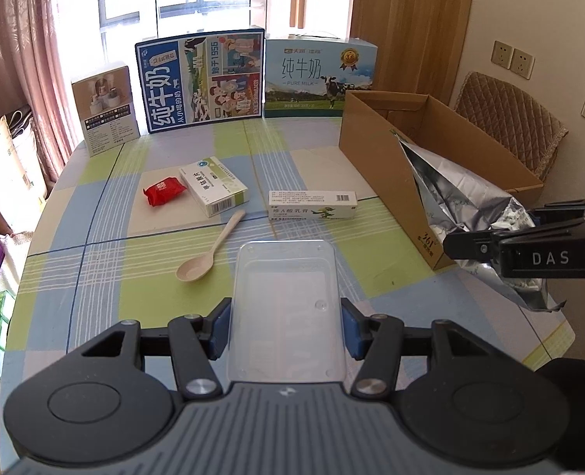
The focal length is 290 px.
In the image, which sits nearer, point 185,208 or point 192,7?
point 185,208

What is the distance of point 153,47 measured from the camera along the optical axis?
0.450 metres

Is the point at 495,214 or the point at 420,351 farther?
the point at 495,214

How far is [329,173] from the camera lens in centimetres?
50.8

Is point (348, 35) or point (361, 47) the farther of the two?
point (348, 35)

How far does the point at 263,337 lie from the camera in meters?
0.121

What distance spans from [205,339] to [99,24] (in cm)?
277.6

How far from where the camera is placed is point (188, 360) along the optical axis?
0.231 feet

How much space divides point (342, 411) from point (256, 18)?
1815 mm

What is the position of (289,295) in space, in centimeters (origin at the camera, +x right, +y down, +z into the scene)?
(-0.2, 2.7, 13.4)

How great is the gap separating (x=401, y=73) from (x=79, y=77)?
91.2 cm

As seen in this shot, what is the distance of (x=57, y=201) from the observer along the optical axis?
414 mm

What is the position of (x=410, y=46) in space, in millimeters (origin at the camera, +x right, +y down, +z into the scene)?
(384, -611, 725)

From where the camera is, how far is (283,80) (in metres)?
0.602

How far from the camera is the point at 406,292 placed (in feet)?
1.110

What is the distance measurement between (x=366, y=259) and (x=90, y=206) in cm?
45.5

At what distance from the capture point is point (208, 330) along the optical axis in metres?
0.099
